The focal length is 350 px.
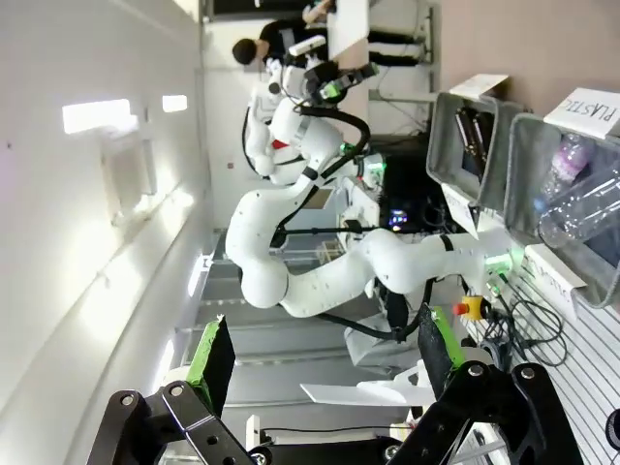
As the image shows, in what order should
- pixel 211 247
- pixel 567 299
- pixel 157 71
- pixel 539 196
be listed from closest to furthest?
pixel 567 299 → pixel 539 196 → pixel 157 71 → pixel 211 247

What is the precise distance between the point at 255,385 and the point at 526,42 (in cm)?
383.6

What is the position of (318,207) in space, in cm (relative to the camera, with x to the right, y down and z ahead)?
(6.6, -25.6, 293.0)

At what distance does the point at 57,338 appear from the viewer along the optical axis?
5.161 ft

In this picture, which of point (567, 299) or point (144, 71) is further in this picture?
point (144, 71)

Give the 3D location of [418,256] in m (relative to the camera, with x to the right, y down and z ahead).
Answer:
(0.266, 0.043, 0.837)

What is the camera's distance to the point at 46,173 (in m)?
1.585

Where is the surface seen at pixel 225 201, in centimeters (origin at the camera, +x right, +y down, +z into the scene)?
(-145.7, -62.5, 590.6)

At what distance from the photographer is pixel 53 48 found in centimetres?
146.8

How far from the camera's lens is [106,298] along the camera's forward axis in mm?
2222

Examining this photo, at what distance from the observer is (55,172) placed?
66.05 inches

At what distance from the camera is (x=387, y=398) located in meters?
0.892

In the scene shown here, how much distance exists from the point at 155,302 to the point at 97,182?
1.404 m

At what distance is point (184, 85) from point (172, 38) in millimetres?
816

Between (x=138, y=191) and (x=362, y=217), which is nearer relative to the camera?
(x=362, y=217)

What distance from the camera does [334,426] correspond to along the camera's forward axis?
3238 mm

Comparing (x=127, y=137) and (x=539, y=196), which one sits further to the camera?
(x=127, y=137)

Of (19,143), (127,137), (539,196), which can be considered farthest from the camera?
(127,137)

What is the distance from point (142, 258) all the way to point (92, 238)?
853 mm

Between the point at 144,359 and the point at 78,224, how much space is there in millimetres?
1413

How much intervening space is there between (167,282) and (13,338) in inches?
92.97

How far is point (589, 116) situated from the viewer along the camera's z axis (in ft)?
1.139

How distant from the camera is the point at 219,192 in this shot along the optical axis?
5840 mm
